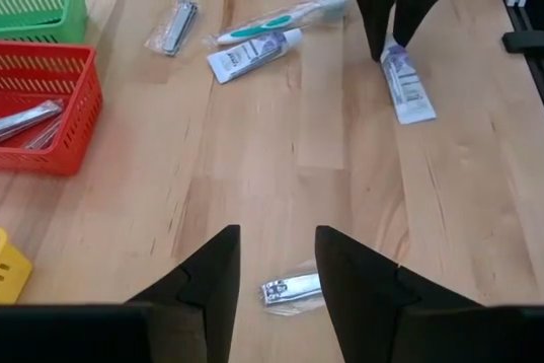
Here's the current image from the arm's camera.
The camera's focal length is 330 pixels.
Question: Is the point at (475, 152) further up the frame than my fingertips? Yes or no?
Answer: yes

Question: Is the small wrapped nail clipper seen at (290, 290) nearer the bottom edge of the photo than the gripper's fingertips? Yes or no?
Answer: yes

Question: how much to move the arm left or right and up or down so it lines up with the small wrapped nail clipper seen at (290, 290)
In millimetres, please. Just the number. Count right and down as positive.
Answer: (18, 96)

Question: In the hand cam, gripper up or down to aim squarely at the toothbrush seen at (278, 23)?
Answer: up

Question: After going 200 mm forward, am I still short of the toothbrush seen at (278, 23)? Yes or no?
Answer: yes

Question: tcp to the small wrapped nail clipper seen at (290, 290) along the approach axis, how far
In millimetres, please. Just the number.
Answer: 99

